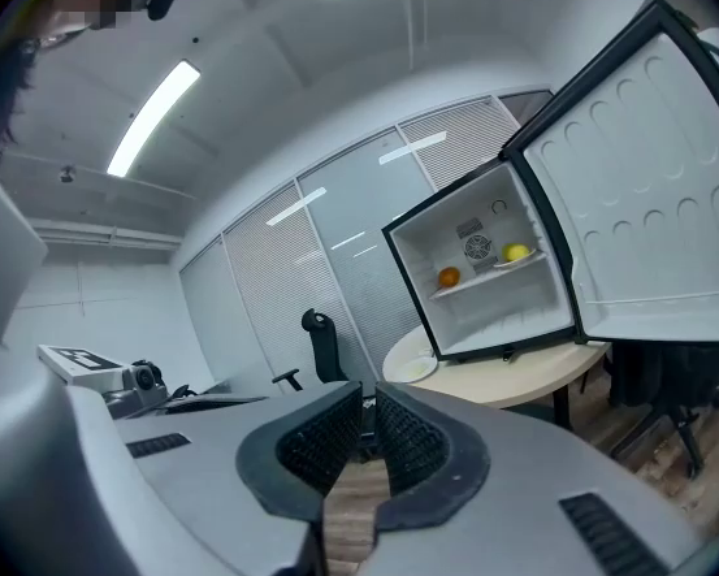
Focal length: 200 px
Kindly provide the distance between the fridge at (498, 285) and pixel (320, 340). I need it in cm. 129.8 cm
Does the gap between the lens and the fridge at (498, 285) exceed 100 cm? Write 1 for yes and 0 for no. 0
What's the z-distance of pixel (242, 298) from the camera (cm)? 198.6 cm
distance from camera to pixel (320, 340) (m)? 1.523 m
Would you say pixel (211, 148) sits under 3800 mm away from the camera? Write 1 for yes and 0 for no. 1
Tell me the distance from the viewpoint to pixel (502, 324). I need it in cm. 51.1 cm
